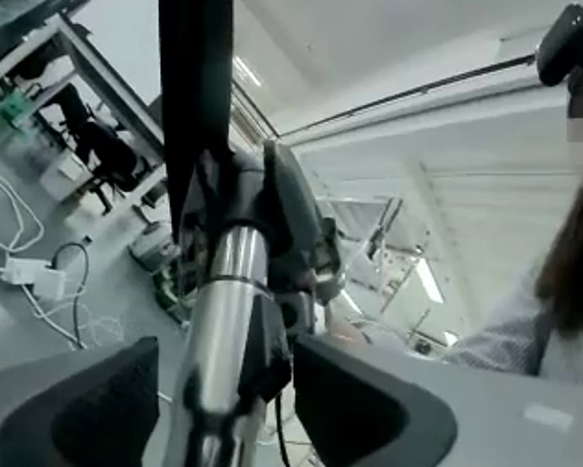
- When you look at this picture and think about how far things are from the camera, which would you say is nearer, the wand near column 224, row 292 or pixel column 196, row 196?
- the wand near column 224, row 292
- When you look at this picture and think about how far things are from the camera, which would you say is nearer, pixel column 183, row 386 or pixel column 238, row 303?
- pixel column 183, row 386
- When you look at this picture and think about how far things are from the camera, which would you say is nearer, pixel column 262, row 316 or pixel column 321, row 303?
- pixel column 262, row 316
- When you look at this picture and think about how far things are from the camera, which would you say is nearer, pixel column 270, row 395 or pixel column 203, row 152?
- pixel column 270, row 395
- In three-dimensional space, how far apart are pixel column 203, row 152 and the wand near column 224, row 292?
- 9.2 cm
